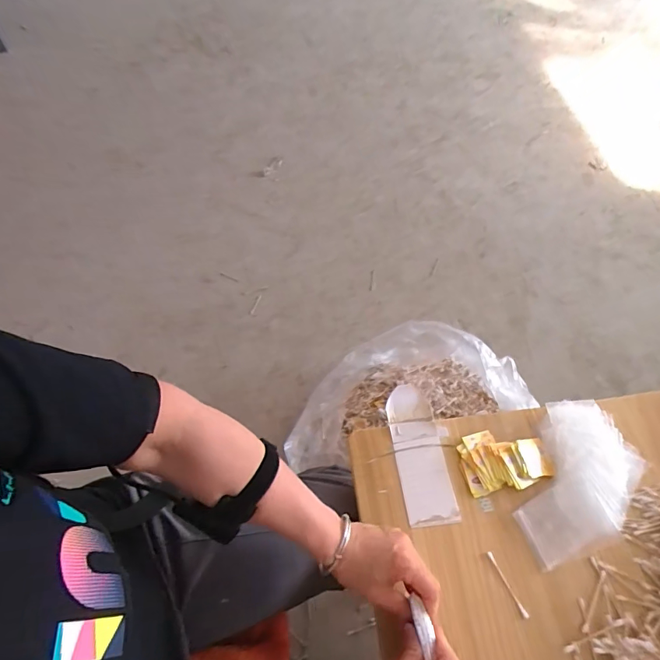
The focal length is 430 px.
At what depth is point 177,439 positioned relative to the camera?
0.359 metres

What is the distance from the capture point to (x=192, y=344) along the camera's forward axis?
1272 millimetres

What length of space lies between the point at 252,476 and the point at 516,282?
114.4 centimetres

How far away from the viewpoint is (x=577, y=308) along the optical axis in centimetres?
124.1

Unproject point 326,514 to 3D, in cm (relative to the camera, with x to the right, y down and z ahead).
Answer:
(-0.3, 18.0, 42.1)

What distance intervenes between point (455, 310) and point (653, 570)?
839 millimetres

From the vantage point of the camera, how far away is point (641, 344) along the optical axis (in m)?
1.162

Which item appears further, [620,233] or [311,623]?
[620,233]

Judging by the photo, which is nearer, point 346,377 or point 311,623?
point 311,623

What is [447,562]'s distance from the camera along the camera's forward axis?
0.481 metres

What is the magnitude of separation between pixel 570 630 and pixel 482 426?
22.2 centimetres

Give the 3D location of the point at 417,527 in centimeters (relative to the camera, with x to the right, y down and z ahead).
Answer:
(10.1, 22.8, 50.1)

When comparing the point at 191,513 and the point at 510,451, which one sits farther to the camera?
the point at 510,451

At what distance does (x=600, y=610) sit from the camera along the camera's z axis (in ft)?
1.472

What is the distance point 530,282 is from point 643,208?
1.821ft

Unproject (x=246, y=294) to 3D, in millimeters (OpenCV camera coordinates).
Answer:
(-250, -106, 1294)

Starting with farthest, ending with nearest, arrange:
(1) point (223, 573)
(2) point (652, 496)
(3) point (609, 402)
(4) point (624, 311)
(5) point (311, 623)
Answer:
(4) point (624, 311) → (5) point (311, 623) → (3) point (609, 402) → (2) point (652, 496) → (1) point (223, 573)

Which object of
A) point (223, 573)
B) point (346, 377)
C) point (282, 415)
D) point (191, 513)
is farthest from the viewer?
point (282, 415)

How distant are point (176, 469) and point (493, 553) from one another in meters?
0.357

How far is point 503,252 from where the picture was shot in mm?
1373

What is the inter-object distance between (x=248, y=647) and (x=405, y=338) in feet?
2.154

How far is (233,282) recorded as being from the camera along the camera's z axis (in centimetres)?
133.5

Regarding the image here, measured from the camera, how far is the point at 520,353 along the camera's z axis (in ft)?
3.865
